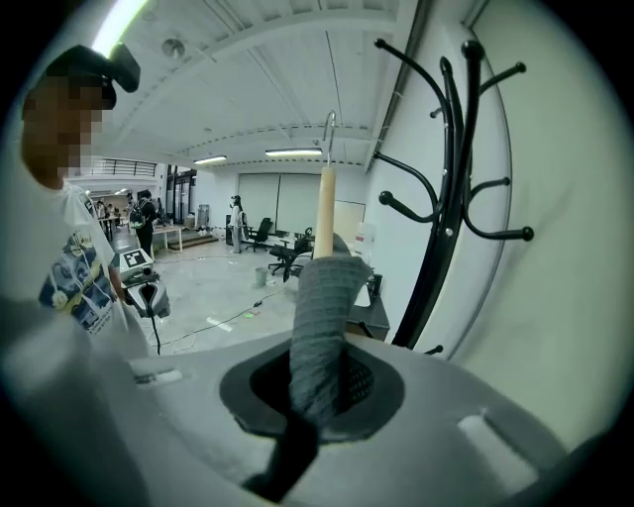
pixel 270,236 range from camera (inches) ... 169
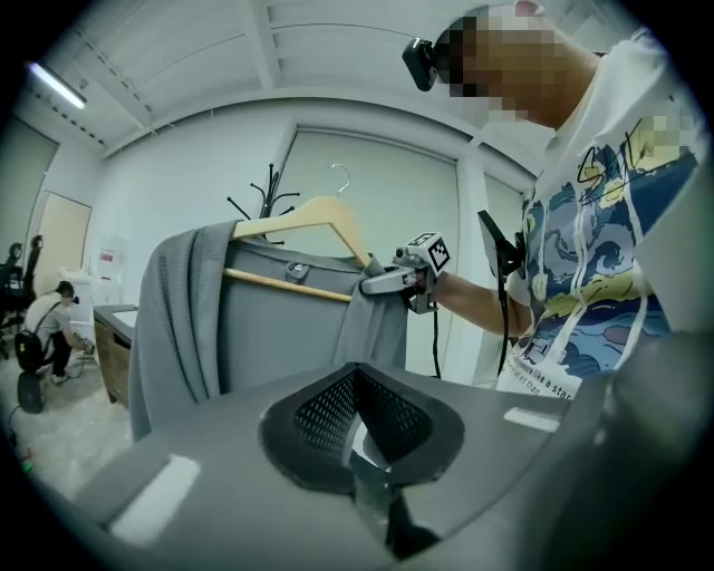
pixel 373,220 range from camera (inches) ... 52
